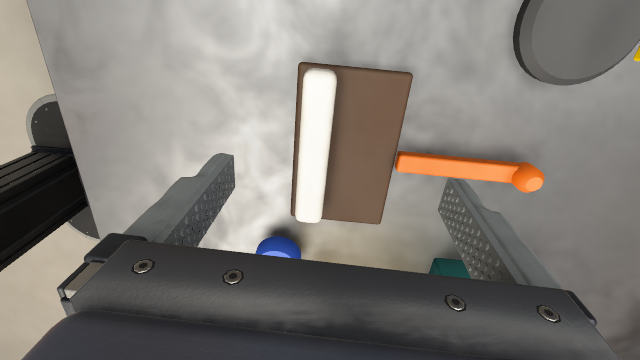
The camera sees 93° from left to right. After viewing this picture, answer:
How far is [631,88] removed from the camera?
0.872ft

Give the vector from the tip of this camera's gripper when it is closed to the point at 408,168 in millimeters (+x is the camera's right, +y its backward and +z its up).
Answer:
(74, -126, 12)

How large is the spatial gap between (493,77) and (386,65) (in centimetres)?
9.4

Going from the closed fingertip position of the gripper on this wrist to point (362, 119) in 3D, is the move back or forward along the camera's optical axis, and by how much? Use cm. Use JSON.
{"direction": "forward", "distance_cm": 11.7}

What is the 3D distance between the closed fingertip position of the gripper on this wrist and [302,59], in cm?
15.0

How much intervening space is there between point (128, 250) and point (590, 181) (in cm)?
39.5

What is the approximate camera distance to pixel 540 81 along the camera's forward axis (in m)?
0.266

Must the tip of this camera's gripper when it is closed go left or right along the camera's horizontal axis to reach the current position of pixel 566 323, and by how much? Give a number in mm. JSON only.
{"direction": "right", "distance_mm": 44}

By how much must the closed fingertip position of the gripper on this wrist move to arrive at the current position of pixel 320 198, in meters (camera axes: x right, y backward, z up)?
(-0.009, -0.134, -0.017)

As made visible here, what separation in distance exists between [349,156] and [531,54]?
0.168 metres

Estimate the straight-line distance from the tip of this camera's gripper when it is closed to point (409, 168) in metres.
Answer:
0.147

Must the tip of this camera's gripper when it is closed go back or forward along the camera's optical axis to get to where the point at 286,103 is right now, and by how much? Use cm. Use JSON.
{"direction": "forward", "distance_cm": 12.1}

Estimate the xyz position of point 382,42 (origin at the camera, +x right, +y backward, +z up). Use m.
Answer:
(0.053, -0.258, 0.116)

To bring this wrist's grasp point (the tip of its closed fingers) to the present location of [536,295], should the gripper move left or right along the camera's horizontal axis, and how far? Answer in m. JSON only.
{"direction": "right", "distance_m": 0.042}

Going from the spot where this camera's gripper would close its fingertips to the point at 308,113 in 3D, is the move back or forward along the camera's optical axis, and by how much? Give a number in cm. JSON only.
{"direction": "forward", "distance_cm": 9.4}

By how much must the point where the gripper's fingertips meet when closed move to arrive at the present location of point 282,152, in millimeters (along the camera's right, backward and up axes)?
(-47, -144, 29)

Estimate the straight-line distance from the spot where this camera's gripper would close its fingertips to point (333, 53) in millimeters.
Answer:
148

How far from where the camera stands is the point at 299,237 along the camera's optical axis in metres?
0.356

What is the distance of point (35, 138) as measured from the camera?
82.7 centimetres

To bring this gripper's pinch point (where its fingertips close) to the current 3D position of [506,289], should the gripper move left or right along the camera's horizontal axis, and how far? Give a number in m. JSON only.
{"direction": "right", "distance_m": 0.035}
